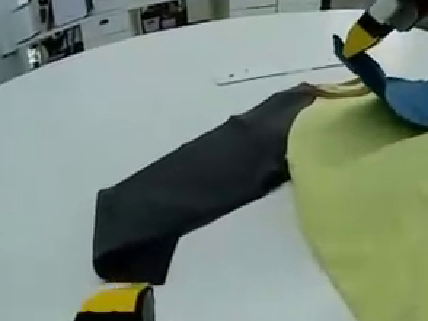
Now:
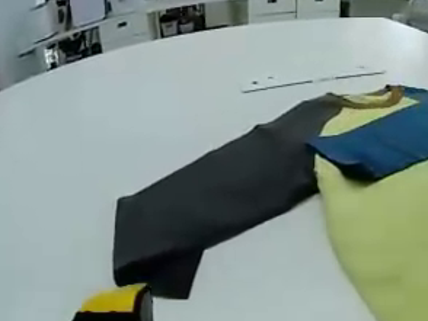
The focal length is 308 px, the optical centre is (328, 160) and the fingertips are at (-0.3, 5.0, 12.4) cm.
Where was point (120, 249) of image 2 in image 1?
[99, 239]
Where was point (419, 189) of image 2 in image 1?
[388, 173]
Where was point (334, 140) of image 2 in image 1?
[306, 128]
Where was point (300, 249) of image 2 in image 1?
[271, 234]
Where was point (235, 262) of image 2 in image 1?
[208, 248]
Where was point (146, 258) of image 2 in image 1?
[124, 247]
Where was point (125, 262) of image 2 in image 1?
[104, 251]
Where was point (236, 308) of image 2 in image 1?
[209, 293]
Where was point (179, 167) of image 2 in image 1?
[156, 159]
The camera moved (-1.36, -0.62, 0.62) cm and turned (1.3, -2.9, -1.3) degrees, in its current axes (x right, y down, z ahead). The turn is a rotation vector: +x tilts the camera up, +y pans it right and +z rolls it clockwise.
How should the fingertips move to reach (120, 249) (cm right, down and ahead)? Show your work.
Match in image 1: (99, 239)
Lens distortion: too large to triangulate
Estimated depth ≈ 21.3 cm
Right of the camera ≈ -18.0 cm
Down from the camera ≈ 7.7 cm
From the fingertips = (right, down, depth) - fingertips = (-18.0, 7.7, 21.3) - (-0.3, 5.0, 12.4) = (-17.7, 2.7, 8.9) cm
Between the fingers? no
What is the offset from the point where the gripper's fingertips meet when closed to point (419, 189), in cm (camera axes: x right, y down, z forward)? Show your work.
Match in image 1: (388, 173)
Lens distortion: too large to triangulate
Estimated depth ≈ 30.8 cm
Right of the camera ≈ 9.5 cm
Down from the camera ≈ 3.0 cm
From the fingertips = (right, down, depth) - fingertips = (9.5, 3.0, 30.8) - (-0.3, 5.0, 12.4) = (9.8, -2.0, 18.4) cm
Between the fingers? no
